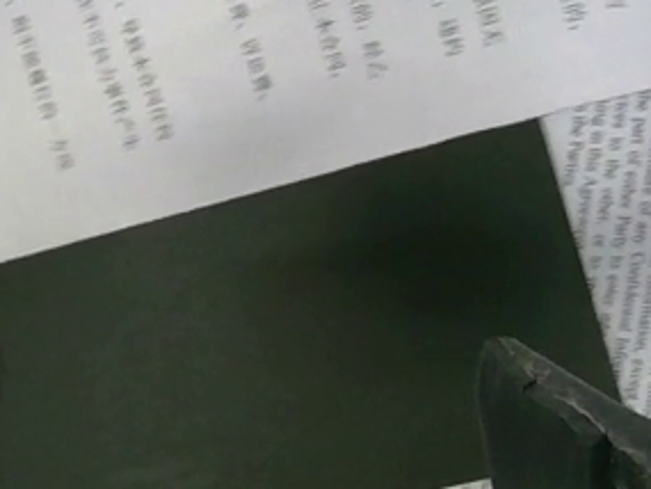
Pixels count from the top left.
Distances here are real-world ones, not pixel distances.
Now find how far pixel [39, 458] is from pixel [394, 250].
About 0.114 metres.

Not the pixel distance, the real one: how far is pixel [435, 103] from pixel [19, 115]?
About 0.103 metres, straight-line.

how far away is pixel [270, 76] from pixel [403, 81]
Just about 0.031 metres.

